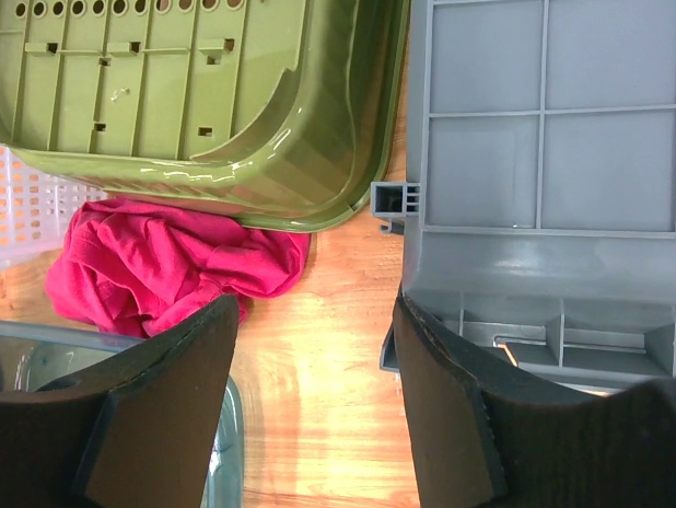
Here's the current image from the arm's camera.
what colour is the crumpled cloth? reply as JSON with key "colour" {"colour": "pink"}
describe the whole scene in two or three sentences Several plastic containers sit on a light wood-grain surface, including an olive-green one at the top left and a grey one on the right. A crumpled bright cloth lies between the green container and a clear-looking one at the lower left. Two dark gripper fingers reach in from the bottom of the frame.
How much distance lies between the grey crate at (555, 134) and the green bin at (206, 89), point to point? Just about 182 millimetres.
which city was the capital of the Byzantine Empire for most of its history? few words Constantinople, now Istanbul
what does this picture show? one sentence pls A gripper's view of plastic bins and a bunched-up cloth on a wooden-looking surface.
